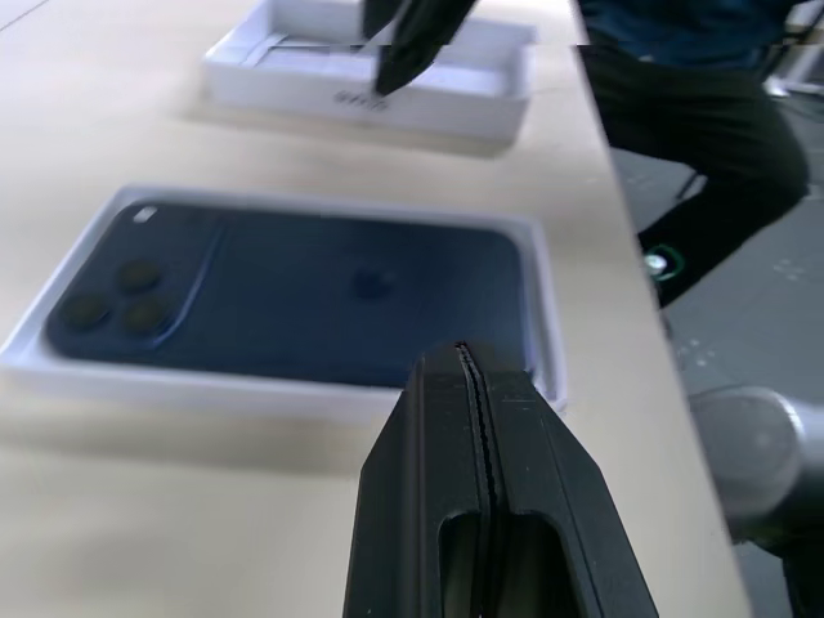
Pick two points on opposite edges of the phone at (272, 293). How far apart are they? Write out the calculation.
True size ≈ 14.5 cm
Endpoints: (75, 276), (524, 316)
Size in pixels = sqrt((524 - 75)^2 + (316 - 276)^2) = 451 px
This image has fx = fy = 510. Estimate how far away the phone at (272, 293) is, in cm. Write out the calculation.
Depth = focal length * true size / size in pixels = 510 * 14.5 / 451 = 16.4 cm
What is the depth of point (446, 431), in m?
0.066
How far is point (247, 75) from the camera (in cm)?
26.4
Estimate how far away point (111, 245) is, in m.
0.170
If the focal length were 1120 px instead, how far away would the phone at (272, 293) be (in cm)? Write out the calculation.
Depth = focal length * true size / size in pixels = 1120 * 14.5 / 451 = 36.0 cm
